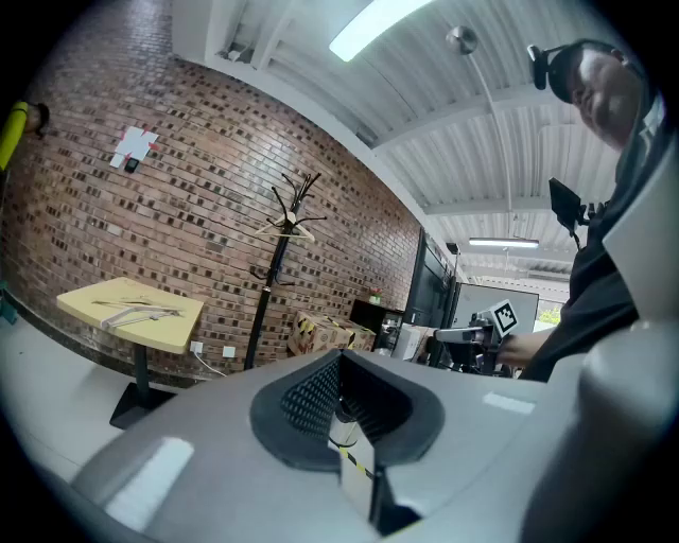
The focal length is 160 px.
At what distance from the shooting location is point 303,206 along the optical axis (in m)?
1.250

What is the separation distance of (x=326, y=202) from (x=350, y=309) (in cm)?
109.8

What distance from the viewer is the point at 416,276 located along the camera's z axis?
1.046 m

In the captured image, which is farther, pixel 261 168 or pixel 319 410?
pixel 261 168

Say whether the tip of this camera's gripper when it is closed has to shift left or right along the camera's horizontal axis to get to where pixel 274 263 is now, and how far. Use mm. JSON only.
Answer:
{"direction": "left", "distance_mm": 377}

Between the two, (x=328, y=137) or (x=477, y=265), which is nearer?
(x=328, y=137)

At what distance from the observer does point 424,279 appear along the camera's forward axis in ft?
3.584

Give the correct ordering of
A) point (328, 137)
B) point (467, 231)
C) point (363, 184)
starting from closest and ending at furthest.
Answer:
1. point (328, 137)
2. point (363, 184)
3. point (467, 231)

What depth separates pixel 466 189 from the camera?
5.944 ft

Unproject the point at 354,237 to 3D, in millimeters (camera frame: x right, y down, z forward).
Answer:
(172, -344, 1604)

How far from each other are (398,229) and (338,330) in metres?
1.565

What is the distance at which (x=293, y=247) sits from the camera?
124.1 centimetres

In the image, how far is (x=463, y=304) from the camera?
211.2cm

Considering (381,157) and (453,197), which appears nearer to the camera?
(381,157)

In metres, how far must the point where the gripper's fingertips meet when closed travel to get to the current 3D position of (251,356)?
1.023

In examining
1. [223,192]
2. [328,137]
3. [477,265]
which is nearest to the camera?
[223,192]

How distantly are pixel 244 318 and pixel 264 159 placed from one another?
121.0cm

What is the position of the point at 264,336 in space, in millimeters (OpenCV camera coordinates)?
(-586, 530, 1167)

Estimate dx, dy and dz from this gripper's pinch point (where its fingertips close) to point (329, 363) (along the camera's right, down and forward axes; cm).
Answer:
(-1.3, 0.6, -1.6)

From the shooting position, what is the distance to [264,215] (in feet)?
3.548

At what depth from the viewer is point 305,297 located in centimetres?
134.8

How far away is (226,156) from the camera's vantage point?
849 mm

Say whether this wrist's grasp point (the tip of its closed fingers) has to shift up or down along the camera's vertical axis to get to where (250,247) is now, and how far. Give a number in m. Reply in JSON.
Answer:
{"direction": "up", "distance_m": 0.218}

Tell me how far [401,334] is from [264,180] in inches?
84.94

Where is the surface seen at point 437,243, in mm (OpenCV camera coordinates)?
(2006, -552, 2903)

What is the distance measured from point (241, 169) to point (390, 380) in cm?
136.2

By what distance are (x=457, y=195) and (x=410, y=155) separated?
103.9cm
